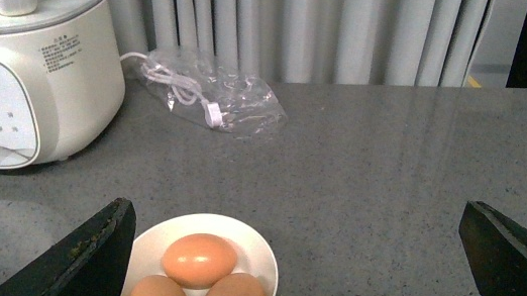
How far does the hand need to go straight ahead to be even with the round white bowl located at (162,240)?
154 millimeters
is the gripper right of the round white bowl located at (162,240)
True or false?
true
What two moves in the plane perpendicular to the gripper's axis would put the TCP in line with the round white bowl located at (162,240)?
left by 86 millimeters, down by 174 millimeters
